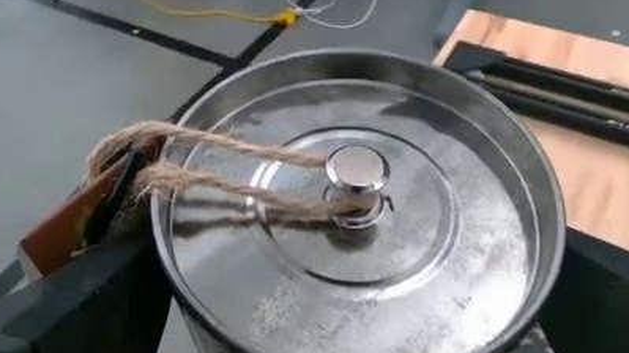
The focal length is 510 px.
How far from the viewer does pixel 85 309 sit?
0.070 metres

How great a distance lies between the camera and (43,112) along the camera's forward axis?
1.926m

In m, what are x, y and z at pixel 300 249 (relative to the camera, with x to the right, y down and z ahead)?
(-0.003, 0.013, 0.094)

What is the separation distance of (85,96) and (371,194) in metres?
2.108

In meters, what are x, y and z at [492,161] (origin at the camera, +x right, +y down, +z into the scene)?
(0.038, -0.003, 0.110)

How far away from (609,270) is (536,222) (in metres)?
0.021

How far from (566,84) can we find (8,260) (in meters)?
1.543

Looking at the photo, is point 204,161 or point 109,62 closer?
point 204,161

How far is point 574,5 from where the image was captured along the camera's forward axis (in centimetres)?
226.3

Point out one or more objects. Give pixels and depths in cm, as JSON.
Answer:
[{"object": "silvery can-like holder", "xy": [349, 237], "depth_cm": 9.6}]

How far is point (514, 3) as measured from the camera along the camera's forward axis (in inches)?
89.79

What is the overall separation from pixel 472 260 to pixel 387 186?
0.022 m

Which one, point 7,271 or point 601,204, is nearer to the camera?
point 601,204

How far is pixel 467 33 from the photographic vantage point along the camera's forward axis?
0.691 metres

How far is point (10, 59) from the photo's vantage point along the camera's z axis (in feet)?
7.074

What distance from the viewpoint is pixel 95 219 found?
0.095 meters

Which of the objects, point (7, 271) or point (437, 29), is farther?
point (437, 29)

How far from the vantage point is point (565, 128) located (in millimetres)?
566
